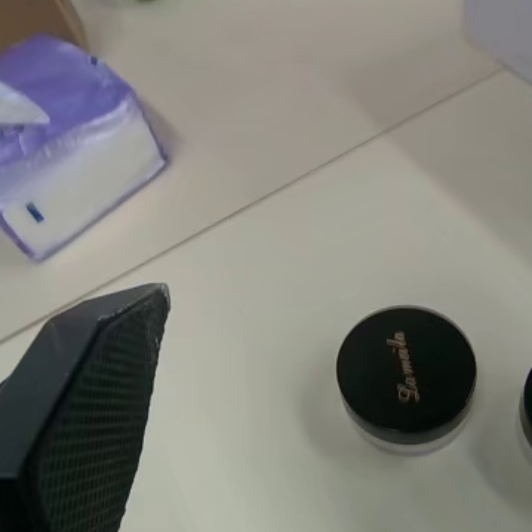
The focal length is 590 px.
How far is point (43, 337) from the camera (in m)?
0.072
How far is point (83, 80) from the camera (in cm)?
31.9
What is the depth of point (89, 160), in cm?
30.7
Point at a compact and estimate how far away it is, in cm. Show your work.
Pixel: (406, 369)
Opposite edges: (406, 307), (406, 452)
Span in the image = 452 - 307 = 145 px
Actual span ≈ 5.4 cm
Distance = focal length · actual span / span in the image = 590 · 5.4 / 145 = 22.0 cm
